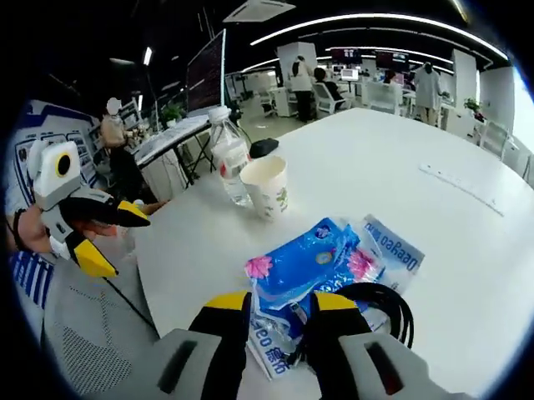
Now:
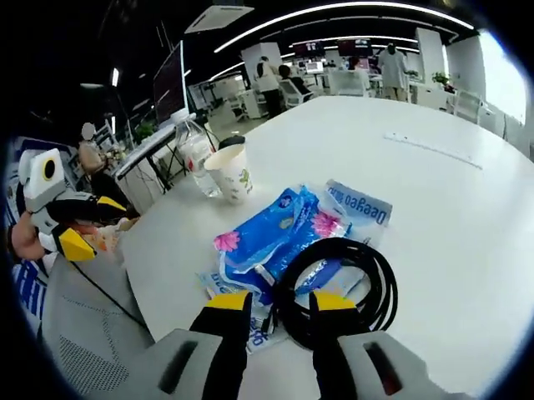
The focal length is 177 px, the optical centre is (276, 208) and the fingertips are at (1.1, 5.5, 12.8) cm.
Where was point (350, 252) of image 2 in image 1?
[377, 295]
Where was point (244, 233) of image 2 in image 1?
[277, 260]
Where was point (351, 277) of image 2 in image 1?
[375, 319]
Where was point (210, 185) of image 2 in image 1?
[240, 193]
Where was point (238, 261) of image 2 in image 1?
[271, 292]
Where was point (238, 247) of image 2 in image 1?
[269, 275]
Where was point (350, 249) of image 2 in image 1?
[378, 293]
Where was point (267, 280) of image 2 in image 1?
[301, 318]
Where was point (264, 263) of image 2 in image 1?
[299, 301]
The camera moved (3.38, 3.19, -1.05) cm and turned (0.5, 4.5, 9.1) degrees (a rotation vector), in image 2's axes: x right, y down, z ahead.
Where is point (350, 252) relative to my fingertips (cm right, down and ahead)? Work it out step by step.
In image 1: (377, 295)
Lens distortion: too large to triangulate
Depth ≈ 15.7 cm
Right of the camera ≈ 7.2 cm
Down from the camera ≈ 4.2 cm
From the fingertips = (right, down, depth) - fingertips = (7.2, 4.2, 15.7) - (1.1, 5.5, 12.8) = (6.1, -1.3, 2.9) cm
Between the fingers? no
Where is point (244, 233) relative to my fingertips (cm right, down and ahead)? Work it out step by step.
In image 1: (277, 260)
Lens distortion: small
Without the rotation = (277, 260) rotated by (-0.5, -4.5, -9.1) degrees = (271, 262)
Shift in y = 262 - 233 = 29 px
Pixels from centre = 262 - 208 = 54 px
Depth = (focal length × move down - pixels from centre × move ahead) / shift = (177 × 3.19 - 54 × (-1.05)) / 29 = (564.63 - (-56.7)) / 29 = 621.33 / 29 = 21.4 cm
Right of the camera ≈ -4.0 cm
Down from the camera ≈ 3.1 cm
From the fingertips = (right, down, depth) - fingertips = (-4.0, 3.1, 21.4) - (1.1, 5.5, 12.8) = (-5.1, -2.4, 8.6) cm
Between the fingers? no
